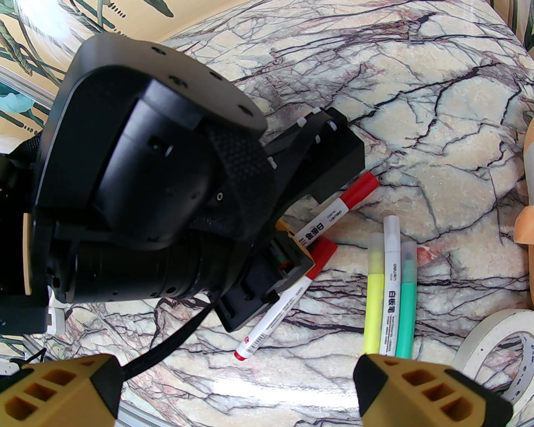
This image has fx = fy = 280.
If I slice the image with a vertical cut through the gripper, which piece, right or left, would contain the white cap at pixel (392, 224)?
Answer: right
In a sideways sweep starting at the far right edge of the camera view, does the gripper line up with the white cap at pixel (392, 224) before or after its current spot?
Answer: before
